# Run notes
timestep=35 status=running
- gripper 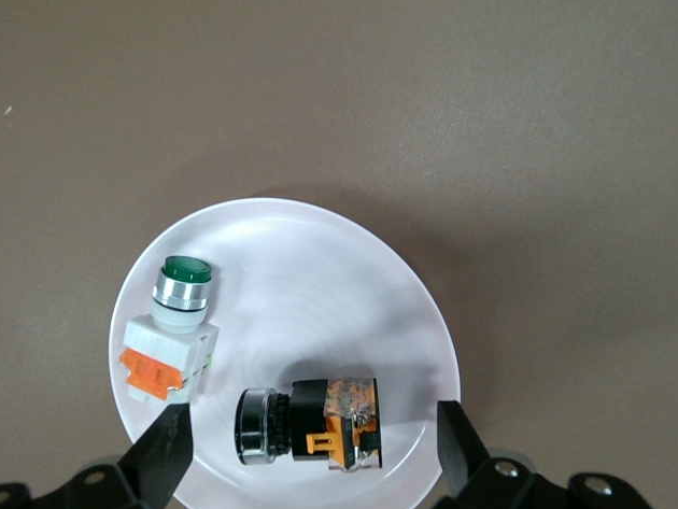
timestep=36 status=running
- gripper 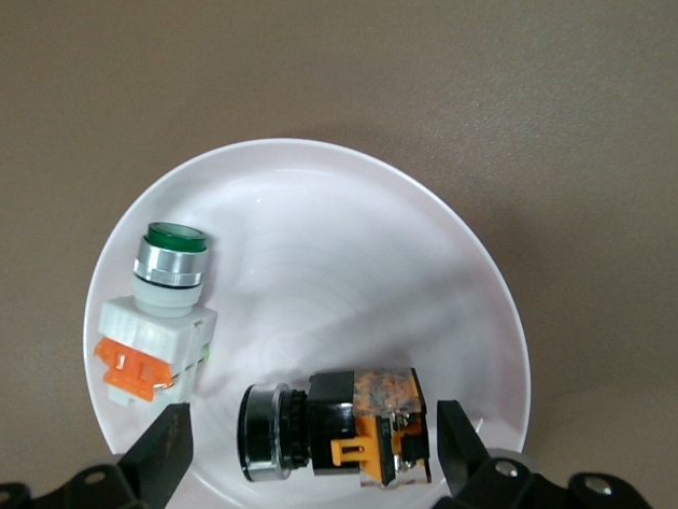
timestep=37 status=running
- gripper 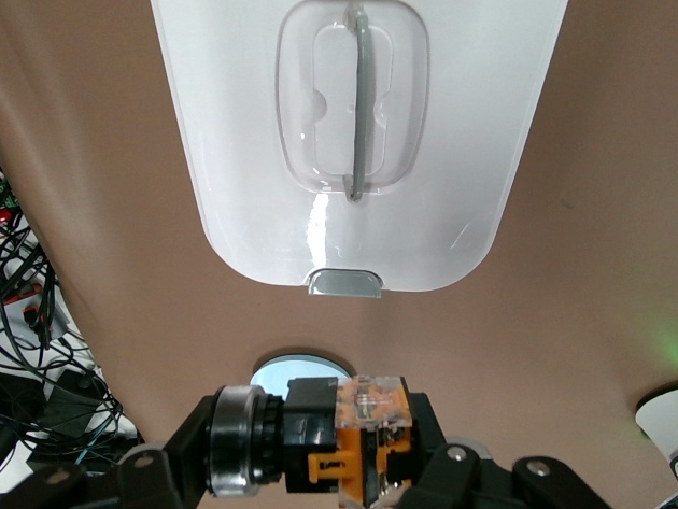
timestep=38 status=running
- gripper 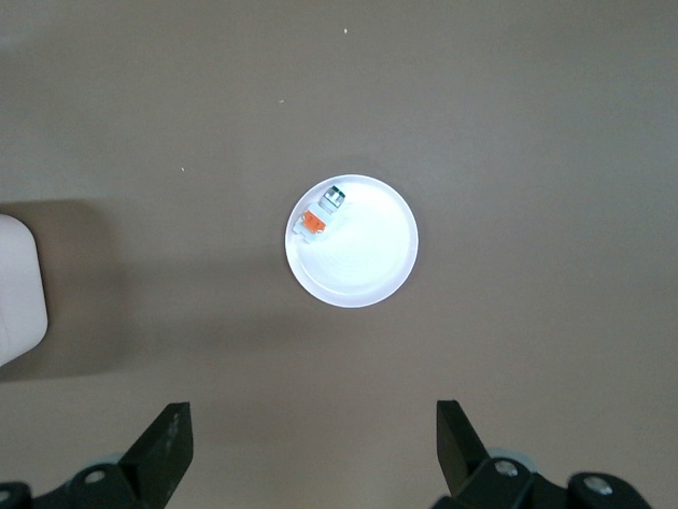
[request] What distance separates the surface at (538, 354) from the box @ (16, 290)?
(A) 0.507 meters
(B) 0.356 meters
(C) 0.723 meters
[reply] C
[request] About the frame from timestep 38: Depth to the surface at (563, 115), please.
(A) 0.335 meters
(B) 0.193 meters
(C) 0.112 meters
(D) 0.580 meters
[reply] D
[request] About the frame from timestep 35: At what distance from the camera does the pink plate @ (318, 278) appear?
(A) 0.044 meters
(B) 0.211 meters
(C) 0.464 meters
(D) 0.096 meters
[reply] B
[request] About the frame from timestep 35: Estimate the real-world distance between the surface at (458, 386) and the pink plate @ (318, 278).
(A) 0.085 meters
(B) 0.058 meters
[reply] A
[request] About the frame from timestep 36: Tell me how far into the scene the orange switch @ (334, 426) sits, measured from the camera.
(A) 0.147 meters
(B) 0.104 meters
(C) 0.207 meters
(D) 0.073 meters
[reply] A
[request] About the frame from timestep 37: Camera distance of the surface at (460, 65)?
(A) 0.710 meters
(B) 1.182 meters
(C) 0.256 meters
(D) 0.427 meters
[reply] C
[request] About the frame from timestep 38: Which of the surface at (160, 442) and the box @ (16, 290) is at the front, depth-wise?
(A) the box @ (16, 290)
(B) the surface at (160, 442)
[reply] B
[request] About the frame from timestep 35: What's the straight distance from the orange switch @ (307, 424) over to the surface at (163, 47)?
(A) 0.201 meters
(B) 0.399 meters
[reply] A
